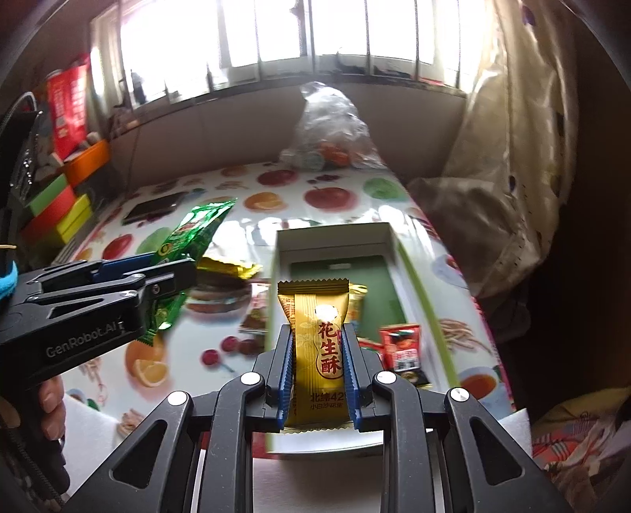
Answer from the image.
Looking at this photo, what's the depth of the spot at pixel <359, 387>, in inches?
approx. 2.9 inches
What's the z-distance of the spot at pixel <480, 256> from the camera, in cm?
approx. 49.2 centimeters
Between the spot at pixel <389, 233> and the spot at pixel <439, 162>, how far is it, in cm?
approx. 49.4 centimeters
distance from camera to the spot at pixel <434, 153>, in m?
approx. 0.593 meters
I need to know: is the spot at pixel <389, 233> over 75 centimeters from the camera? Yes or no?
no
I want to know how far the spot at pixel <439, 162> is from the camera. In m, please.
approx. 0.608 meters
